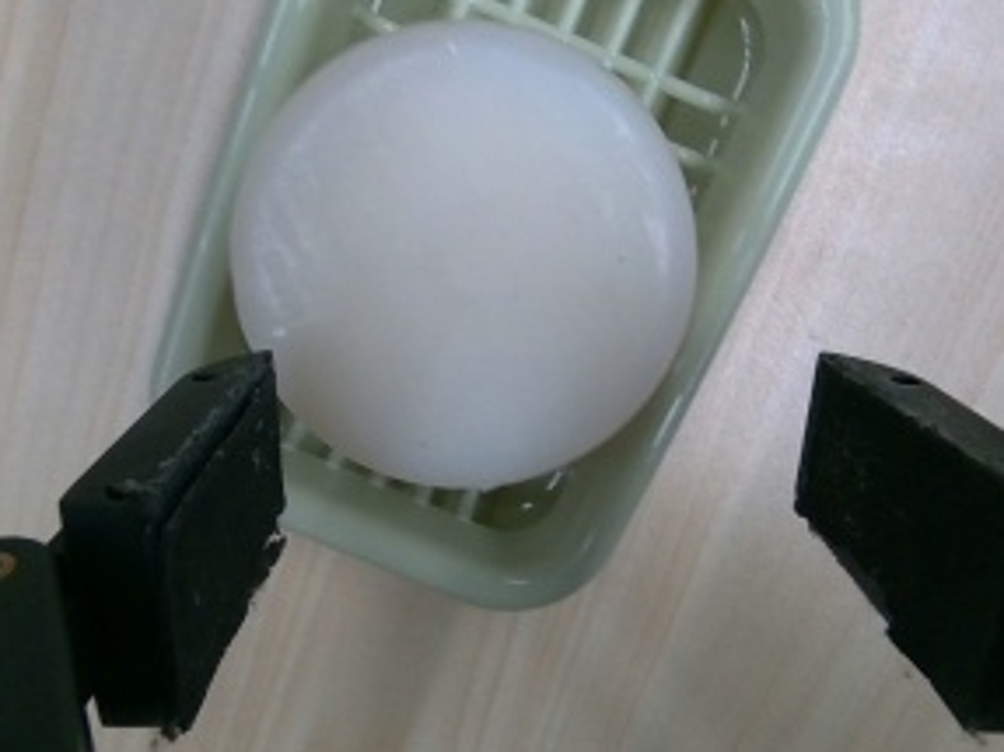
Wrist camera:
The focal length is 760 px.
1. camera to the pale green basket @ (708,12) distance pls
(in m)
approx. 0.13 metres
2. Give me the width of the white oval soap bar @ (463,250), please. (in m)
approx. 0.06 metres
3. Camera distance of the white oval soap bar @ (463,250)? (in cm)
approx. 10 centimetres
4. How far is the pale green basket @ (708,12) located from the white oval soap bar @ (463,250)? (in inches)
approx. 3 inches
